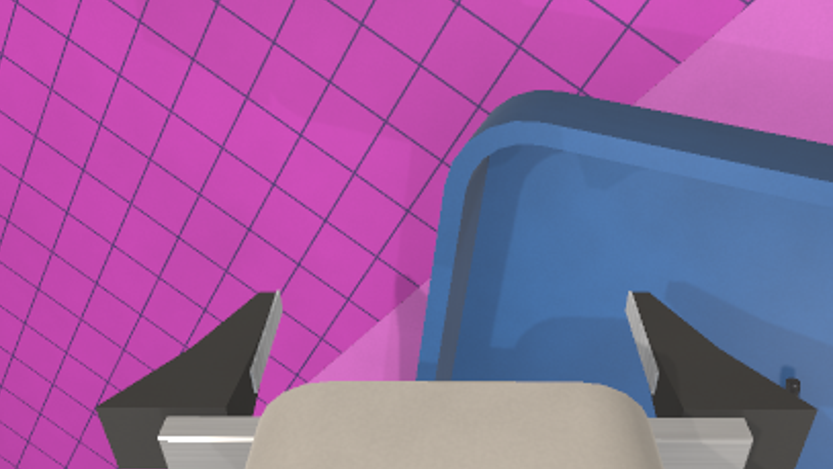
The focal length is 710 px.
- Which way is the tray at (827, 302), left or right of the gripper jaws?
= right
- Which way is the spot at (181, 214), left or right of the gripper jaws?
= left
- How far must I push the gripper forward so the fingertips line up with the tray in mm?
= 16
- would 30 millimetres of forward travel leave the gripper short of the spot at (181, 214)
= Yes.
